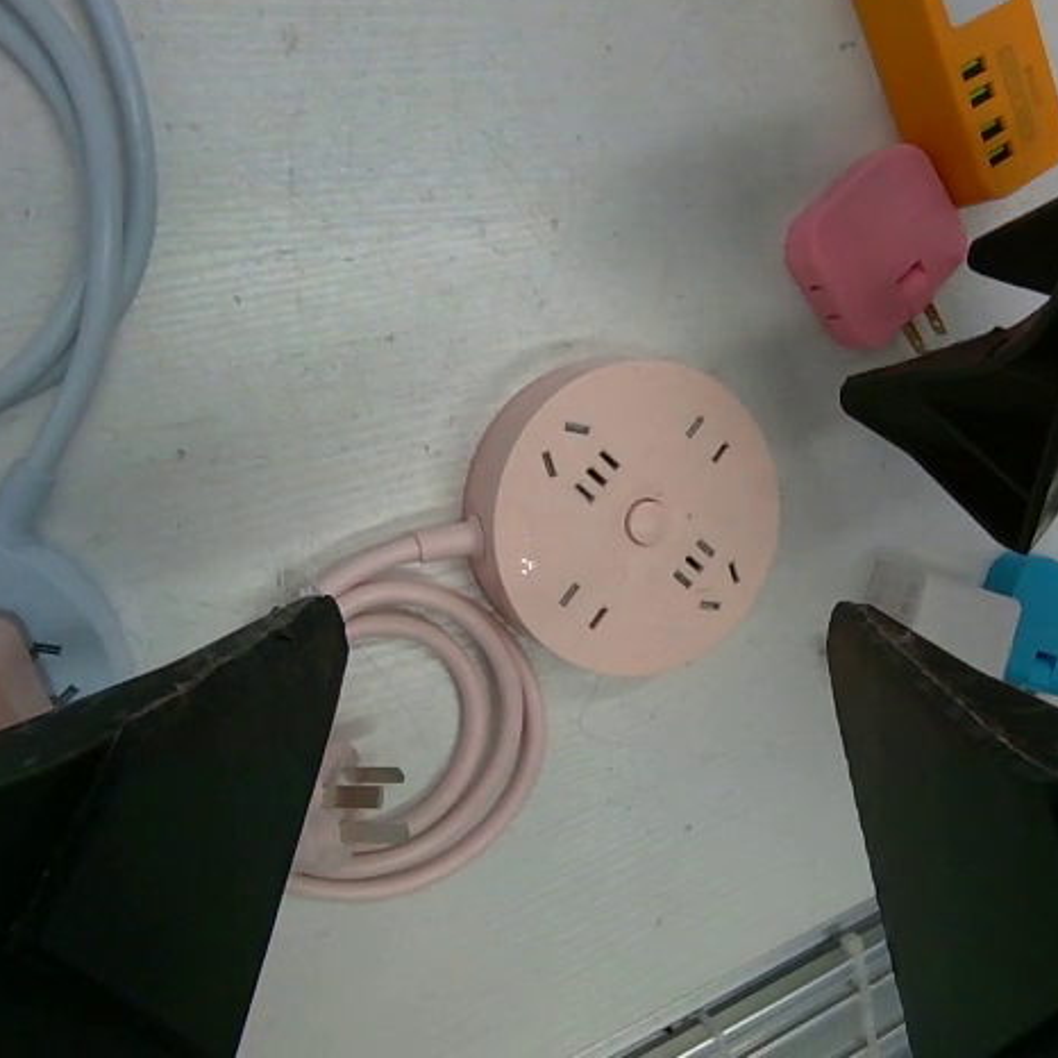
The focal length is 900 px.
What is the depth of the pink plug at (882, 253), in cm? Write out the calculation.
Actual size ≈ 5.9 cm
Edge pixels: (838, 179), (918, 313)
Size in the image = √((918 - 838)² + (313 - 179)²) = 156 px
Distance from the camera = focal length · actual size / size in the image = 900 · 5.9 / 156 = 34.0 cm
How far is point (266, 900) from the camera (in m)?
0.120
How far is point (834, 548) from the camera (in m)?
0.350
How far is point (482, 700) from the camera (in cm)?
29.0
